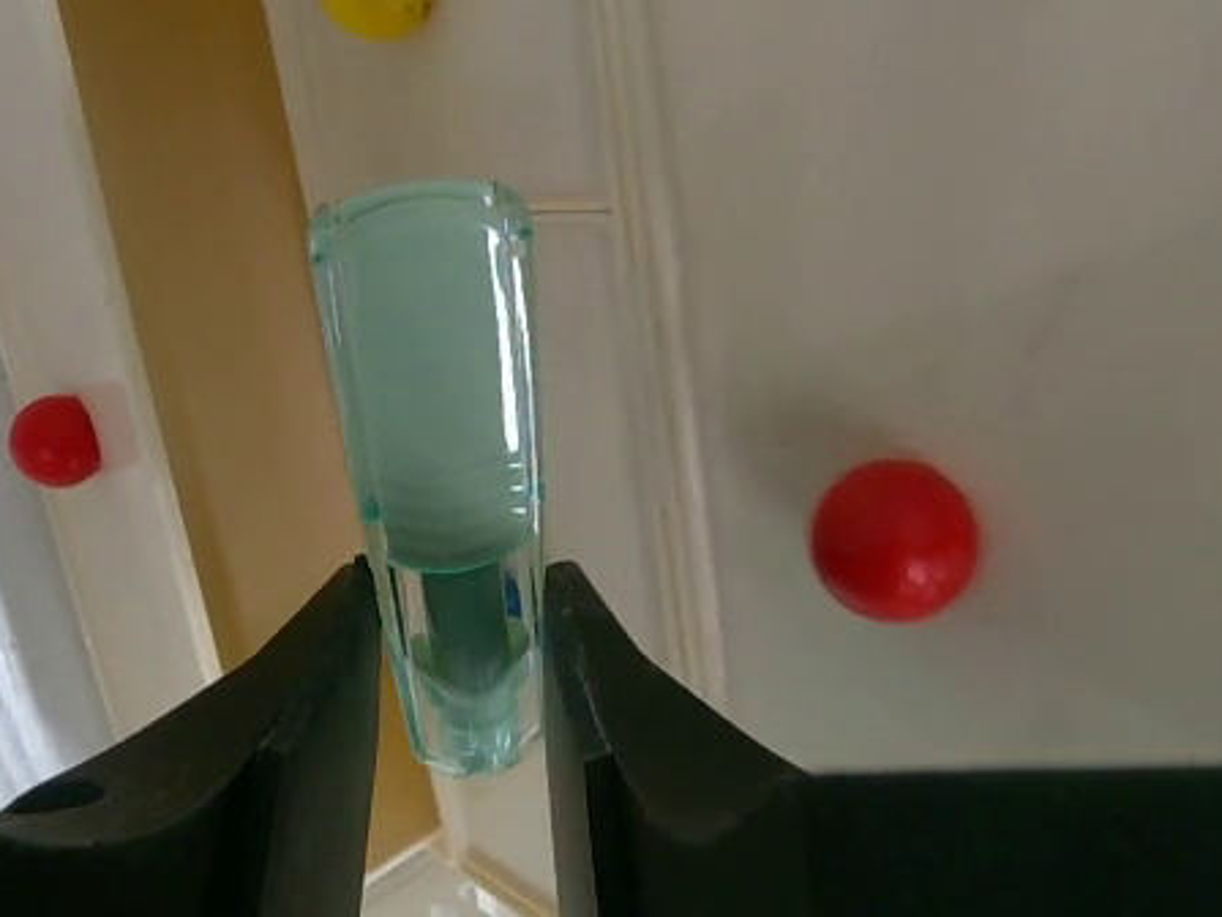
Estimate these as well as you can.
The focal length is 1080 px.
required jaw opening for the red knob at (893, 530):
18 mm
